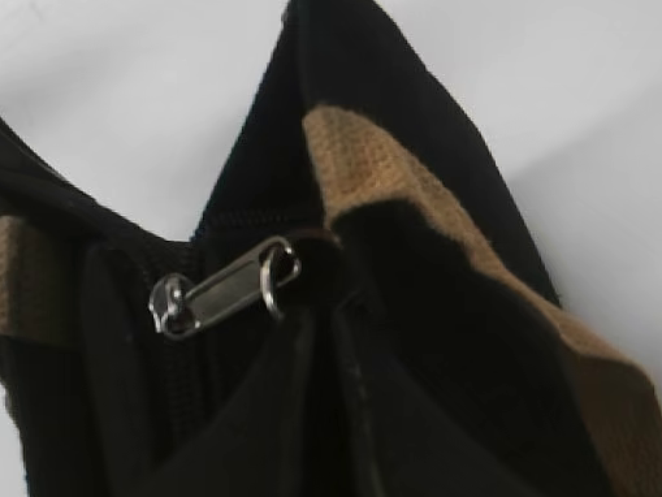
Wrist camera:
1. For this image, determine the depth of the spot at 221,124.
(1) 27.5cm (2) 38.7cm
(2)
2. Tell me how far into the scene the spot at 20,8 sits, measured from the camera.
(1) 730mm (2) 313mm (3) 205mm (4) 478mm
(4)
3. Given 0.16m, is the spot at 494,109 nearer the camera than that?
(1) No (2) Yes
(1)
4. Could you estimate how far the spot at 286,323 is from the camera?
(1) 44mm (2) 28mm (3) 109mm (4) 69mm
(3)
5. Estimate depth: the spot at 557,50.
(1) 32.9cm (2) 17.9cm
(1)
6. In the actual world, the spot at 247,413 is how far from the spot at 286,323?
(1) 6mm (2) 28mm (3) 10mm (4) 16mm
(2)
